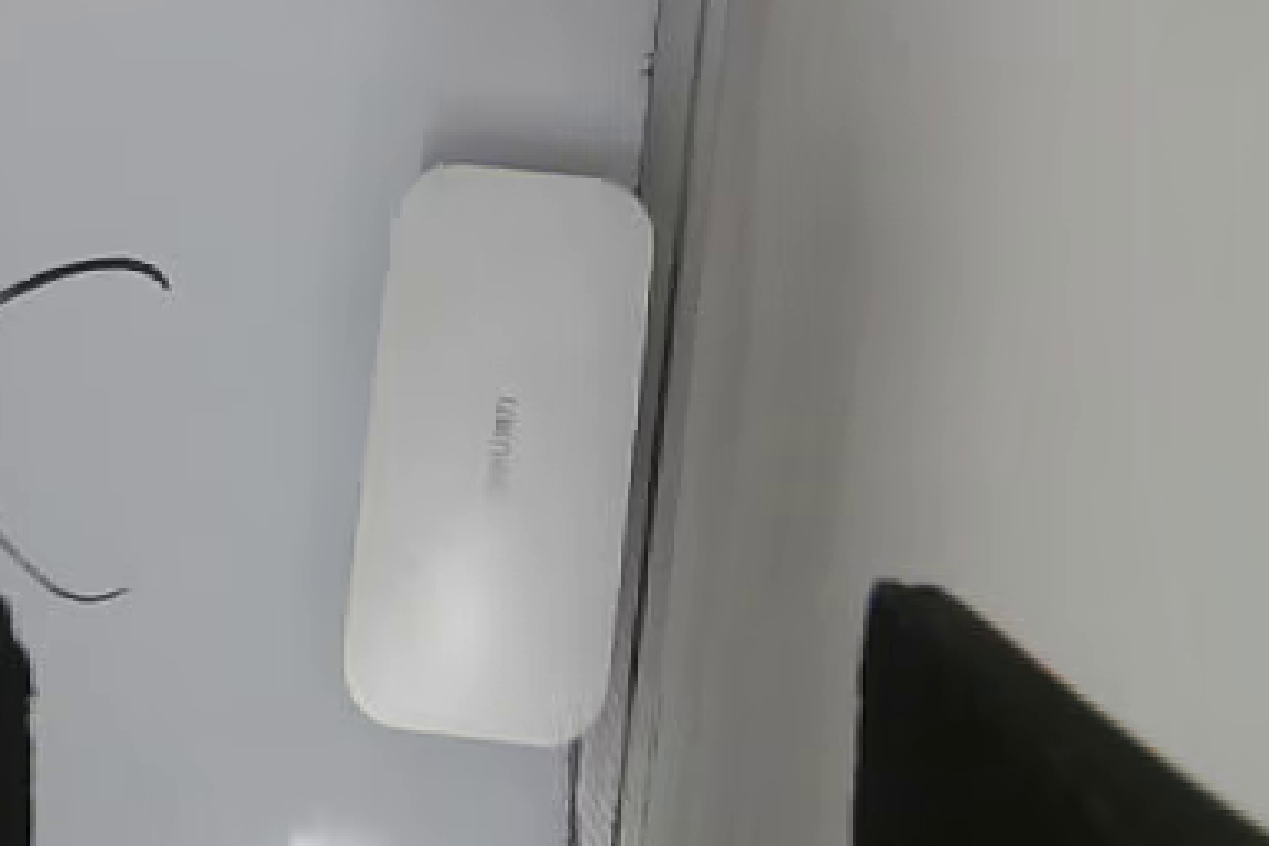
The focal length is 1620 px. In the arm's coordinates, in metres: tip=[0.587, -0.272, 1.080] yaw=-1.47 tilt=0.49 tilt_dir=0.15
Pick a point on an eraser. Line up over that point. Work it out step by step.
Eraser: pixel (500, 457)
Spot straight below the gripper: (448, 545)
Offset right in the picture ≈ 0.013 m
Offset up in the picture ≈ 0.021 m
Picture right, in the arm's axes = (cos(yaw), sin(yaw)) = (cos(-1.47), sin(-1.47)) = (0.101, -0.995)
Picture up, in the arm's axes = (-sin(yaw), cos(yaw)) = (0.995, 0.101)
Move = offset right × picture right + offset up × picture up = 0.013 × (0.101, -0.995) + 0.021 × (0.995, 0.101) = (0.022, -0.011) m
Target = tip + move = (0.587, -0.272) + (0.022, -0.011) = (0.609, -0.283) m
Distance to move = √(0.022² + (-0.011)²) = 0.025 m
Lined up already (within 0.02 m)? 0.025 ≥ 0.02, so no
